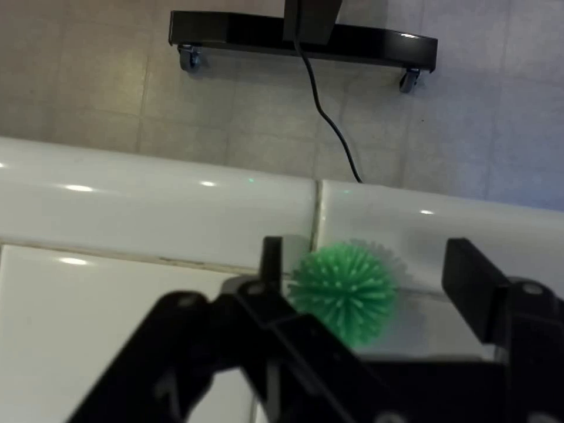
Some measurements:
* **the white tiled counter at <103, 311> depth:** 18cm.
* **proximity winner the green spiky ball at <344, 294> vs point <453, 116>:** The green spiky ball at <344, 294>.
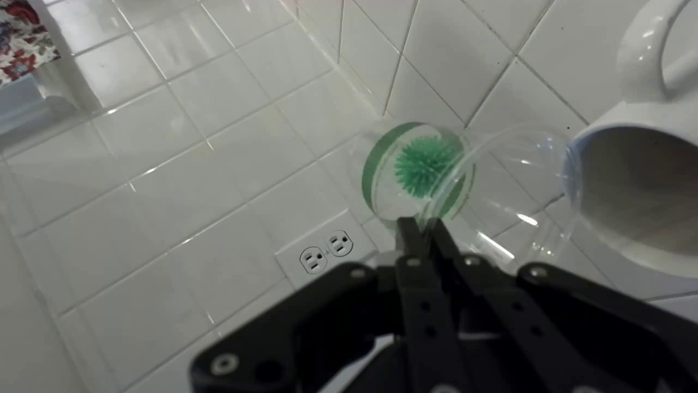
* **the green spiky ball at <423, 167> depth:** 19cm.
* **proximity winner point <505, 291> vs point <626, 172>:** Point <505, 291>.
